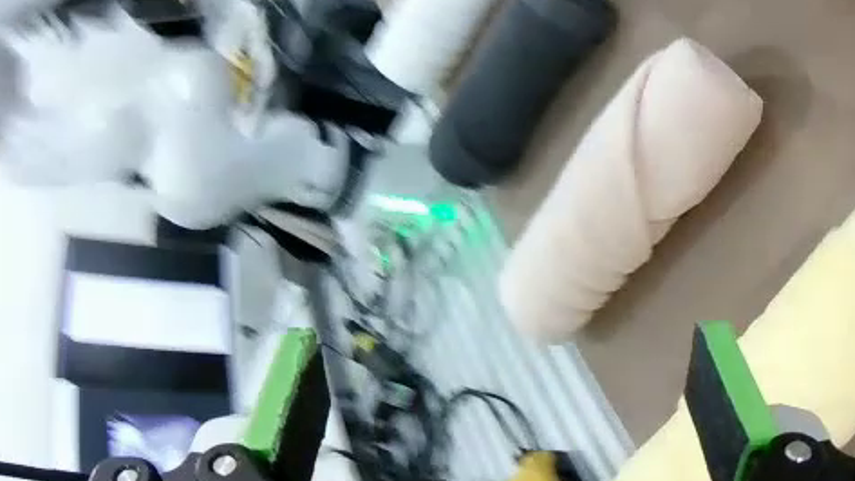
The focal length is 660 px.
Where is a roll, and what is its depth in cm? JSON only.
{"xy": [673, 129], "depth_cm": 35.9}
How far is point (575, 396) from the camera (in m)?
0.648
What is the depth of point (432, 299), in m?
0.882
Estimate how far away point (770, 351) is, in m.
0.272
